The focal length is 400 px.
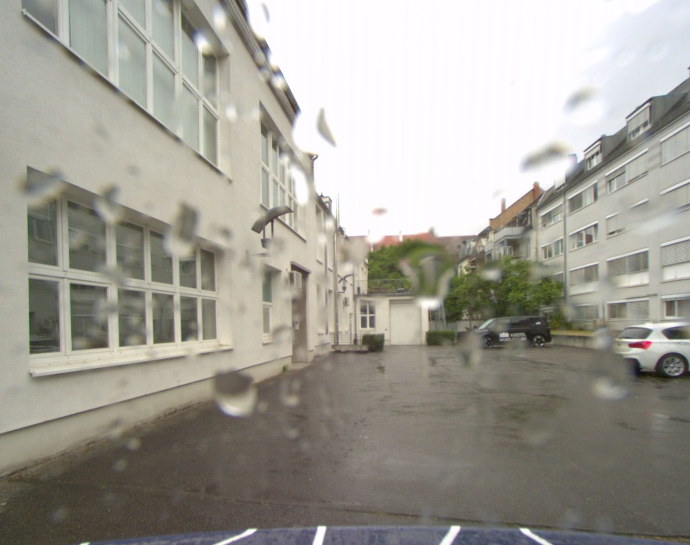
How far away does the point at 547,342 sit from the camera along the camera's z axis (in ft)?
78.6

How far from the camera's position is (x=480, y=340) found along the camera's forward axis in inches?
945

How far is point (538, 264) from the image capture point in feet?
118

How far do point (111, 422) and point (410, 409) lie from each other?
492cm

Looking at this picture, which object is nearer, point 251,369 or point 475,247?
point 251,369

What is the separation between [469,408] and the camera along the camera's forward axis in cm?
734

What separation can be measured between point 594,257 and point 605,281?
95.0 inches

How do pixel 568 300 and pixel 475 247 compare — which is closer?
pixel 568 300

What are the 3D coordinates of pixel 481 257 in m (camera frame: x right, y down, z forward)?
(19.35, -1.87, 59.17)

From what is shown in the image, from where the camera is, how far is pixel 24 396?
3653mm

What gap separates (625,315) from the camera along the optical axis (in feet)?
99.0

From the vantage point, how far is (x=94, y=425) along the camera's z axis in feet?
14.8

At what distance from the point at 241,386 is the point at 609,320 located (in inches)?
1175

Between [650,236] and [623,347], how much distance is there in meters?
18.9

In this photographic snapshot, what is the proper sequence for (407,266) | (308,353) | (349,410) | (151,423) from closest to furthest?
(151,423), (349,410), (308,353), (407,266)

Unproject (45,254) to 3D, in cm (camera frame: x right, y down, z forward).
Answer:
(-359, -21, 459)

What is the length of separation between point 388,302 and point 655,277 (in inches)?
654

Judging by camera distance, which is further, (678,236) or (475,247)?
(475,247)

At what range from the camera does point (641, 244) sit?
26.7 m

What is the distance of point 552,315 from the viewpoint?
32804mm

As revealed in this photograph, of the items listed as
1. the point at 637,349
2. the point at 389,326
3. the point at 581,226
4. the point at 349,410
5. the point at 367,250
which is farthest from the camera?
the point at 367,250

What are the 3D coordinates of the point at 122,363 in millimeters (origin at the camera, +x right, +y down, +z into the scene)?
(-3251, 1324, 5443)

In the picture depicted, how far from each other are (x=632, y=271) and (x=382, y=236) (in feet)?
174
